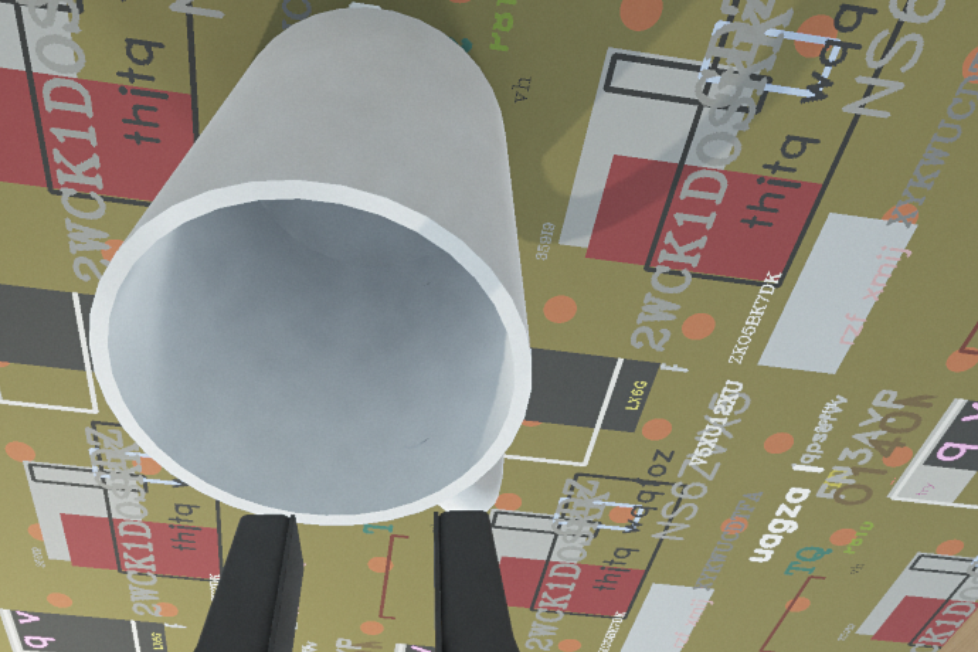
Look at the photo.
left or right from the jaws to the mug at pixel (329, 299): Left
side shift to align with the surface at (469, 427): 19 millimeters right
the mug at pixel (329, 299) forward offset from the gripper tips along the gripper's pointing direction: 99 millimeters
fingertip distance (the surface at (751, 281)): 166 millimeters
tool tip to the surface at (469, 427) along axis: 33 millimeters
